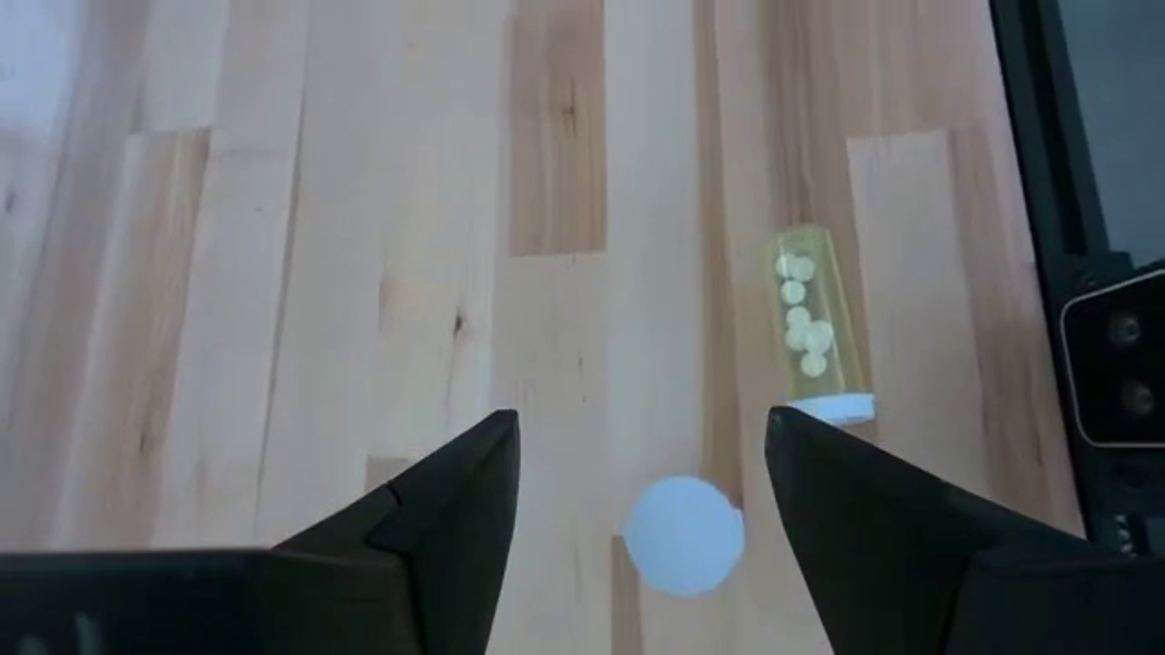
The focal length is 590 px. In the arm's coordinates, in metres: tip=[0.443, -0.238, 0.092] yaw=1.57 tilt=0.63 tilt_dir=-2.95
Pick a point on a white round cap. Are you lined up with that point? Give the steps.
White round cap: pixel (685, 524)
Spot straight below the gripper: (659, 462)
Offset right in the image ≈ 0.007 m
Offset up in the image ≈ -0.017 m
Image right, in the arm's axes = (cos(yaw), sin(yaw)) = (cos(1.57), sin(1.57)) = (0.001, 1.000)
Image up, in the arm's axes = (-sin(yaw), cos(yaw)) = (-1.000, 0.001)
Move = offset right × image right + offset up × image up = 0.007 × (0.001, 1.000) + (-0.017) × (-1.000, 0.001) = (0.017, 0.007) m
New position = tip + move = (0.443, -0.238) + (0.017, 0.007) = (0.460, -0.231) m
Length of the move = √(0.017² + 0.007²) = 0.018 m
Lined up (within 0.02 m)? 0.018 < 0.02, so yes
